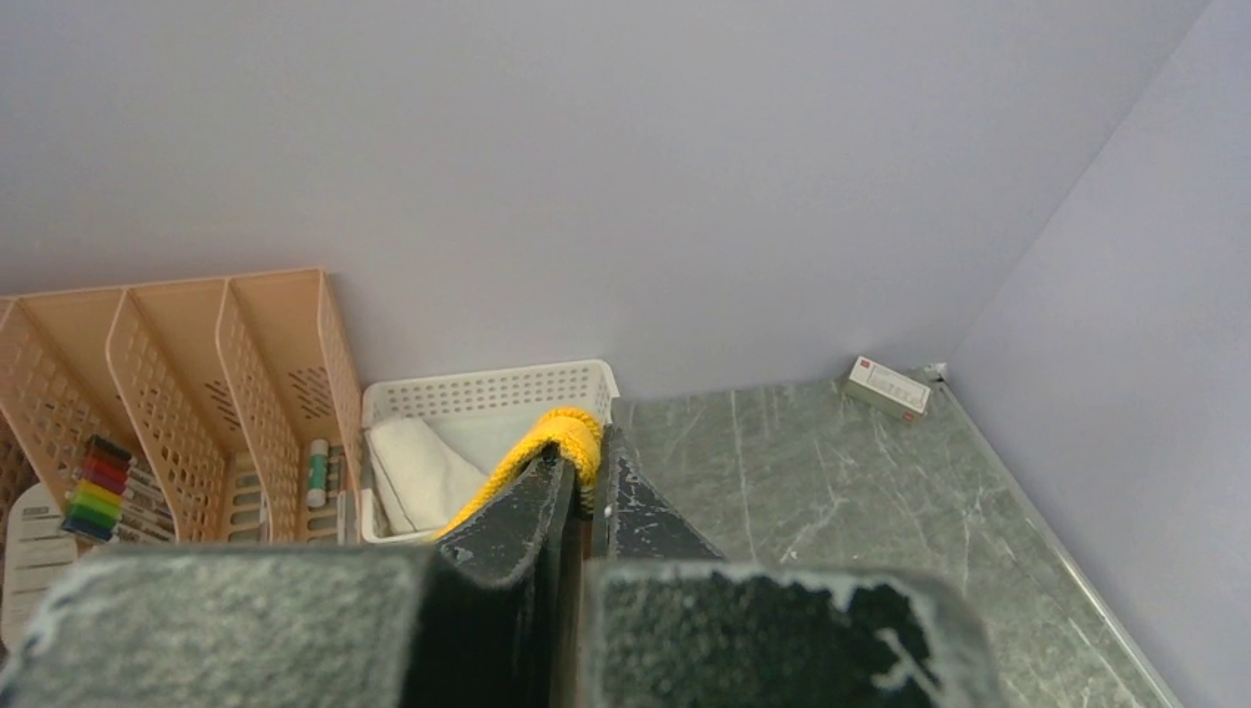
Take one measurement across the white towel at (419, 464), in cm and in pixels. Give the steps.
Real size ≈ 9.5 cm
Opposite edges: (383, 507), (441, 440)
Size in the image = √((441 − 383)² + (507 − 440)²) = 89 px
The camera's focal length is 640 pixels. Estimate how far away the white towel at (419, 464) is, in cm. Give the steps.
Distance = focal length × real size / size in the image = 640 × 9.5 / 89 = 68.3 cm
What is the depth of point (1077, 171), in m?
0.764
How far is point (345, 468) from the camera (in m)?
0.752
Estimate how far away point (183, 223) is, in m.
0.556
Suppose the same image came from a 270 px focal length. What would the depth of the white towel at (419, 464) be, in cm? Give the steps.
Distance = focal length × real size / size in the image = 270 × 9.5 / 89 = 28.8 cm
